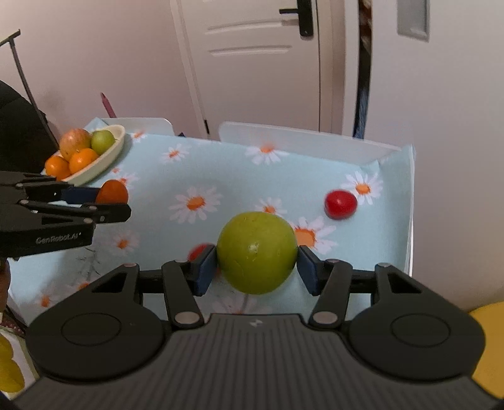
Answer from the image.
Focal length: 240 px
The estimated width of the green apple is 46 millimeters.
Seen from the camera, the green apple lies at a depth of 120 millimeters.
